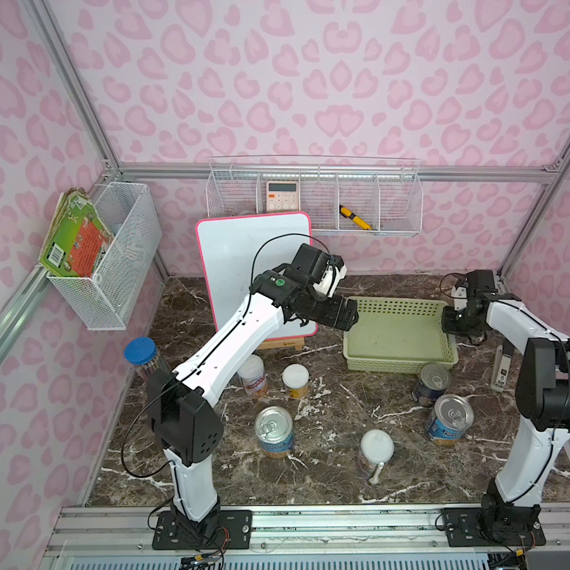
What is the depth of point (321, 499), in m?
0.79
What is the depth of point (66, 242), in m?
0.73
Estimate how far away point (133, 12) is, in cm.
72.5
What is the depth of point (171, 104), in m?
0.86
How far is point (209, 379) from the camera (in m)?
0.48
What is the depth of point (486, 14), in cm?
73.4
